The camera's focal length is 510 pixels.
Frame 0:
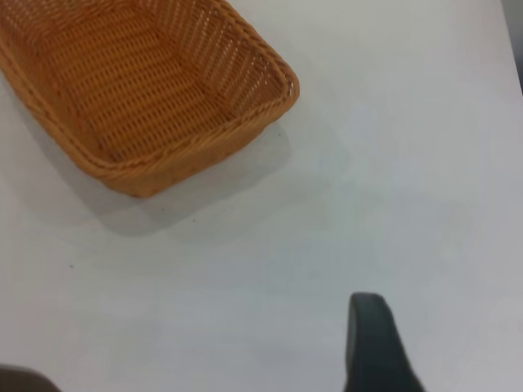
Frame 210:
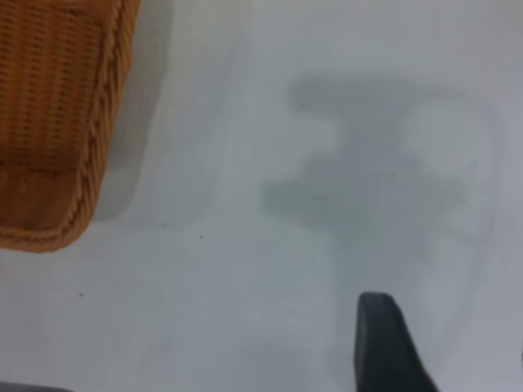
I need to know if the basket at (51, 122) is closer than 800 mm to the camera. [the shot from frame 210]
yes
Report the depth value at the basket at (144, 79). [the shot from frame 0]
The basket at (144, 79) is at a depth of 533 mm.
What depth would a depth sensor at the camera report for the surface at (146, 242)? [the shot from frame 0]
The range from the camera to the surface at (146, 242) is 452 mm.
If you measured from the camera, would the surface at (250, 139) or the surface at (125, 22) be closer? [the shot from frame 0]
Between the surface at (250, 139) and the surface at (125, 22), the one closer to the camera is the surface at (250, 139).
